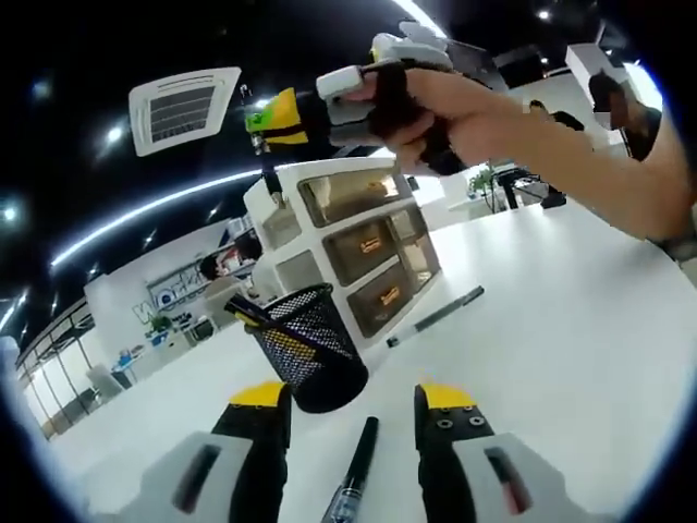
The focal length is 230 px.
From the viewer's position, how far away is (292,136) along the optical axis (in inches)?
6.61

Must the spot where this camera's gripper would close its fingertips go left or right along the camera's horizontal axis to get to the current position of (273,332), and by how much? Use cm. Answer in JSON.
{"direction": "left", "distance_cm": 6.0}

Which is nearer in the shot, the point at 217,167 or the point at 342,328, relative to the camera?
the point at 342,328

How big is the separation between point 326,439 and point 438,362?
11.6cm

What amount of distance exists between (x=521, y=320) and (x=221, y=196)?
4861 mm

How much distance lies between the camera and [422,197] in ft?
13.889

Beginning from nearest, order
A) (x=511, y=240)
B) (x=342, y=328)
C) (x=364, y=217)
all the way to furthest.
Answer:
(x=342, y=328)
(x=364, y=217)
(x=511, y=240)

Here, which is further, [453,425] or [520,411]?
[520,411]

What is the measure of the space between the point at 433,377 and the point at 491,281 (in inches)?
7.19

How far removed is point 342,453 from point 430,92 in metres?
0.263

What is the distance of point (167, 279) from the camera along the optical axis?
3.431 meters

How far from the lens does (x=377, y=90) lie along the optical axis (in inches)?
4.96

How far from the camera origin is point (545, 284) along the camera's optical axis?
0.648 feet

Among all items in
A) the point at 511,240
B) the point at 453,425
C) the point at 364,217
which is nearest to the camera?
the point at 453,425

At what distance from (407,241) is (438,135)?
8.04 inches

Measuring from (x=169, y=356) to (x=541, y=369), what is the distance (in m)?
2.607

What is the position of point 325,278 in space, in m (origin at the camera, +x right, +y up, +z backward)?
(-0.032, -0.003, -0.254)

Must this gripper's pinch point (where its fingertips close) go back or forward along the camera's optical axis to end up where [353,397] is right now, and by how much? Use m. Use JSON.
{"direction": "forward", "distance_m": 0.063}

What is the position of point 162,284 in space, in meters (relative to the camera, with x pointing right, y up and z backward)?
(-3.718, -0.174, -3.356)

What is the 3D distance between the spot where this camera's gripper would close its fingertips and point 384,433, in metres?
0.066

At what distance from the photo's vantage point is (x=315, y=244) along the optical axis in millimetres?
249

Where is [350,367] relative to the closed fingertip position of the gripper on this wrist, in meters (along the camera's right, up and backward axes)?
(-0.001, -0.032, -0.072)

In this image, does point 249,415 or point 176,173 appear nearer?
point 249,415

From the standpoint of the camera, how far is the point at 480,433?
0.191 ft

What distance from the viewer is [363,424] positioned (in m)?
0.151

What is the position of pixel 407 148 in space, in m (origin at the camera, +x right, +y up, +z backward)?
(0.045, 0.106, -0.168)

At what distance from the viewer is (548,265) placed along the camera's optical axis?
22.8 cm
